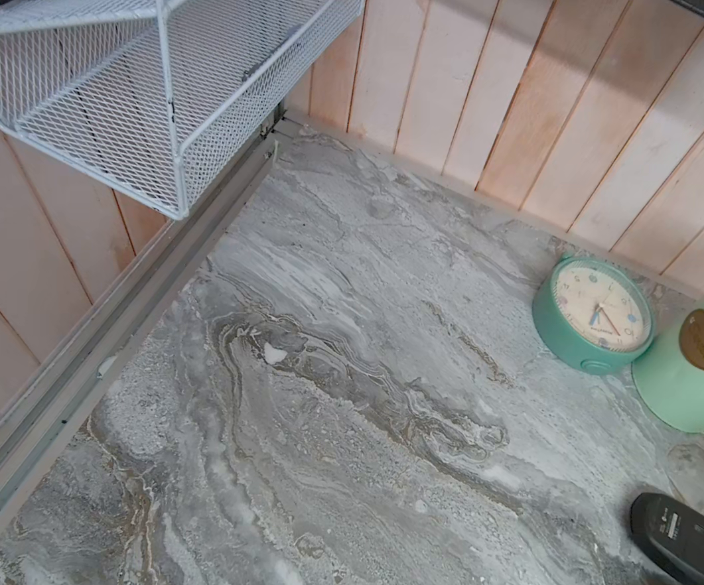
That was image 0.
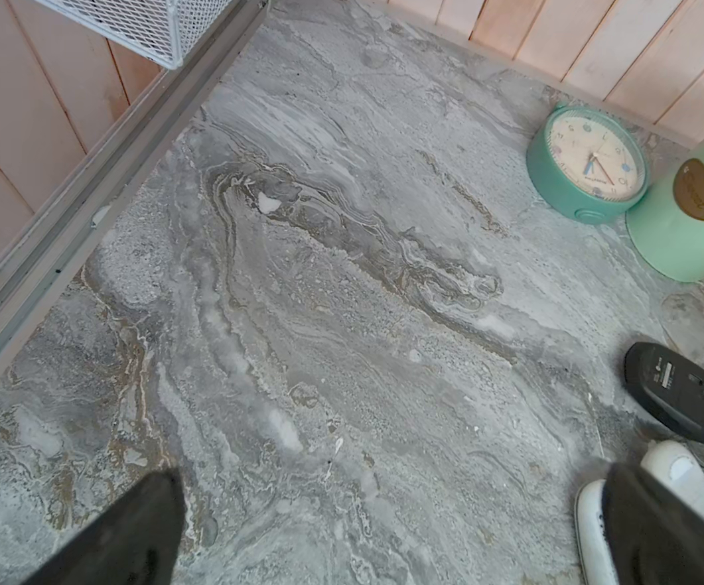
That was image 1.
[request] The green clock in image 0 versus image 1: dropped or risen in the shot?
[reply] dropped
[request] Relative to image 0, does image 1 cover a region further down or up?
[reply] down
